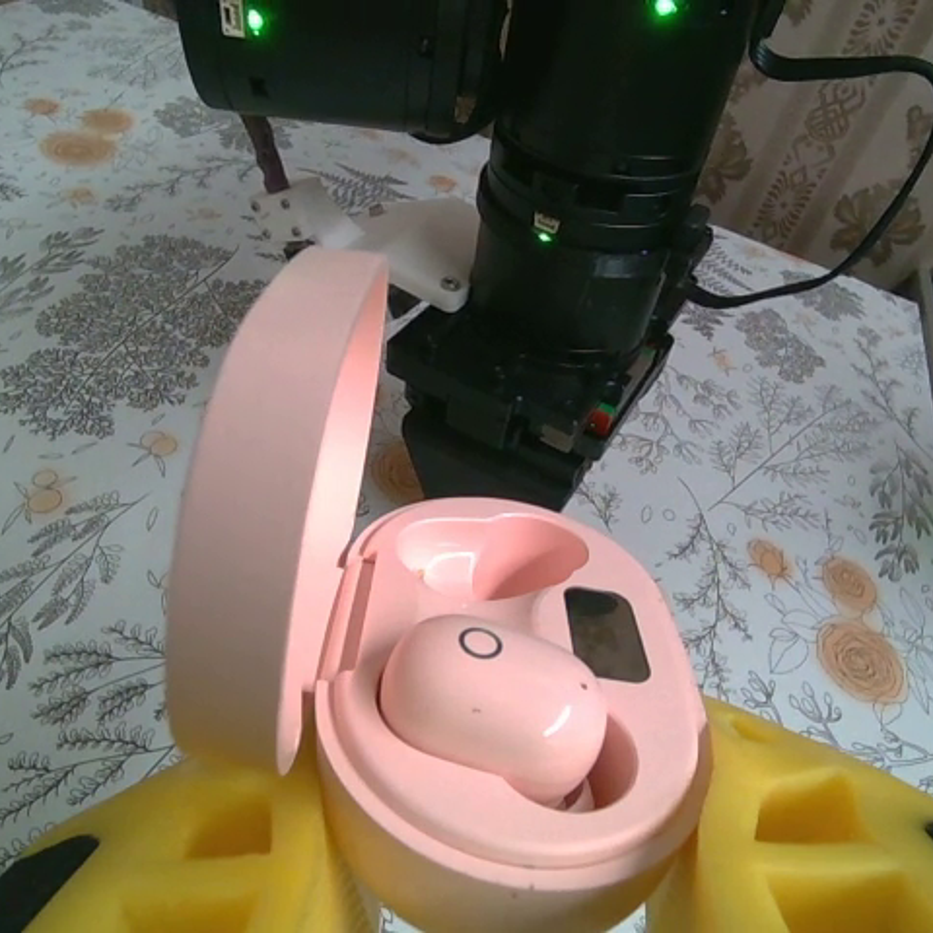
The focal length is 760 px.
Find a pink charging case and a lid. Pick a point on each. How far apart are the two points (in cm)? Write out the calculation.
Pink charging case: pixel (290, 613), depth ≈ 5.5 cm
Lid: pixel (269, 504), depth ≈ 5.3 cm
Difference in the image plane ≈ 0.8 cm
Depth difference = 5.5 − 5.3 = 0.2 cm
Total distance = √(difference in the image plane² + depth difference²) = √(0.8² + 0.2²) = 0.8 cm
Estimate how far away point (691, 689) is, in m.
0.08
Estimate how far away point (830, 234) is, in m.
0.60
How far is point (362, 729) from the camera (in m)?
0.07
